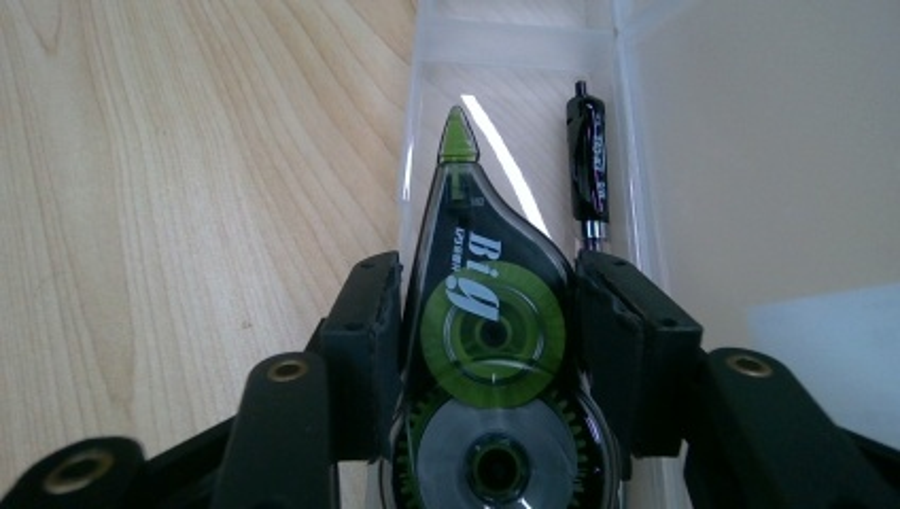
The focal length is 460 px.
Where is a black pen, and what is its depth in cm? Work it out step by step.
Location: (586, 160)
Endpoints: (569, 166), (605, 164)
Span in the image = √((605 - 569)² + (166 - 164)²) = 36 px
Real span ≈ 1.2 cm
Depth = focal length × real span / span in the image = 460 × 1.2 / 36 = 15.3 cm
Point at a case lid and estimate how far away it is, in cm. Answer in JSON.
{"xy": [765, 160], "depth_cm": 17.1}
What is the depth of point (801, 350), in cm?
14.5
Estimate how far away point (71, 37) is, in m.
0.179
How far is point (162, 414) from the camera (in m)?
0.131
